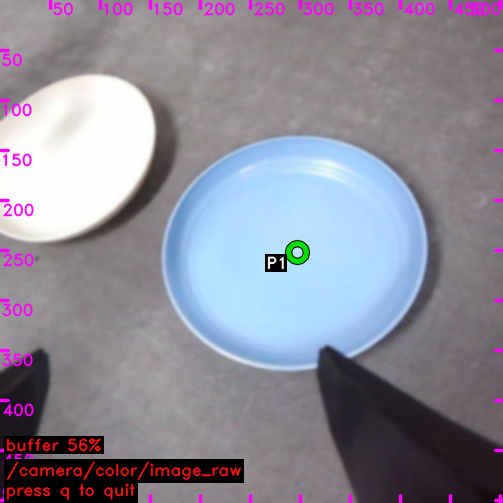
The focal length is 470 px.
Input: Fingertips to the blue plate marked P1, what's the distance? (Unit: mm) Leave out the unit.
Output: 276
